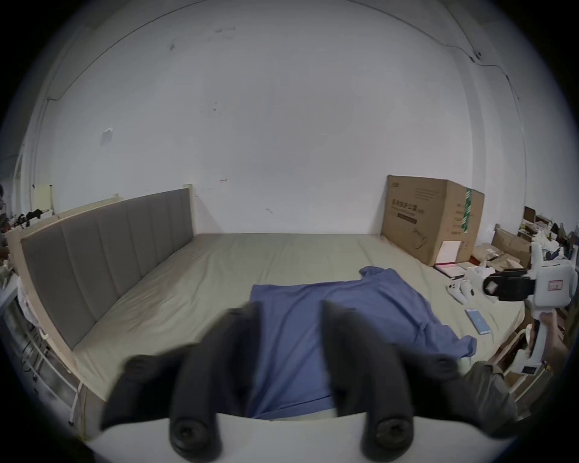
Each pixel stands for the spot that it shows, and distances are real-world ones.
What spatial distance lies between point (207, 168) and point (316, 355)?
4.151ft

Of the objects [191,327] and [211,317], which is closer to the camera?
[191,327]

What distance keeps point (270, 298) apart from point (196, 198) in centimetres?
100.3

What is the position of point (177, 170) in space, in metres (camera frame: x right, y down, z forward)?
(-0.862, -0.473, 1.078)

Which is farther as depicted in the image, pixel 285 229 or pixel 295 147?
pixel 285 229

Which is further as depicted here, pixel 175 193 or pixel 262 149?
pixel 262 149

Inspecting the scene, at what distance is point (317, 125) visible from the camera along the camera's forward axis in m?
1.062

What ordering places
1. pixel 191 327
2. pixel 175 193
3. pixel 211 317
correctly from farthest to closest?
1. pixel 175 193
2. pixel 211 317
3. pixel 191 327

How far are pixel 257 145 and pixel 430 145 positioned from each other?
154.3 cm

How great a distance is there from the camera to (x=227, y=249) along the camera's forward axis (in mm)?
949

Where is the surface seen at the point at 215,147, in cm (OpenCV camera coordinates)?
(-53.0, -60.7, 106.2)

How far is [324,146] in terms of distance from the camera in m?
1.113

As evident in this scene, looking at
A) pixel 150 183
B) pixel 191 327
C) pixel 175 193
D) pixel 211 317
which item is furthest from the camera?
pixel 150 183

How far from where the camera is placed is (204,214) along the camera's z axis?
47.34 inches

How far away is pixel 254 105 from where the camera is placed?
3.235ft

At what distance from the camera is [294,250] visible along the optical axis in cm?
97.2

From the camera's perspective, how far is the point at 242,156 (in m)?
1.101

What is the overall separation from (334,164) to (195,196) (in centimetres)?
106.3

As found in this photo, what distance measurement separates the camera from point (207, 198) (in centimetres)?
116.7

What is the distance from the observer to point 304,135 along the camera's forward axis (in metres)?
1.081

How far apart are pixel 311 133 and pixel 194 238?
3.729 feet

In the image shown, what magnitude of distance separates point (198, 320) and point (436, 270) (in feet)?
3.737

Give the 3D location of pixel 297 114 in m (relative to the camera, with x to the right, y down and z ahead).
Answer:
(0.052, -0.831, 1.028)
